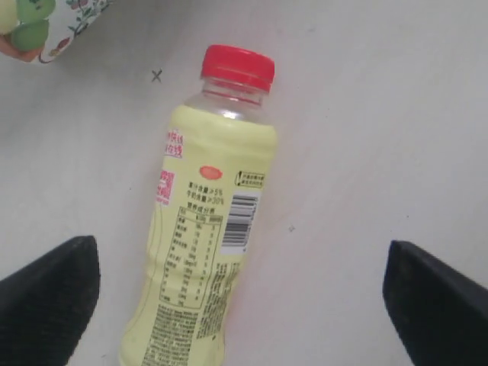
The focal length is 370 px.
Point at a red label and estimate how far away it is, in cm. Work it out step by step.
Position in the image: (210, 173)
Opposite edges: (200, 173), (222, 173)
Size in pixels = 222 - 200 = 22 px
Physical size ≈ 1.1 cm
Distance from the camera = focal length × physical size / size in pixels = 370 × 1.1 / 22 = 18.5 cm
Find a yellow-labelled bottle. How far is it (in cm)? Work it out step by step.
Position in the image: (221, 146)
Opposite edges: (156, 201), (252, 222)
Size in pixels = √((252 - 156)² + (222 - 201)²) = 98 px
Physical size ≈ 5.3 cm
Distance from the camera = focal length × physical size / size in pixels = 370 × 5.3 / 98 = 20.0 cm
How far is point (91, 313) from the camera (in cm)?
11.5
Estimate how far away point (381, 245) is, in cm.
24.4
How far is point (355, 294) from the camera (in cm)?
25.0
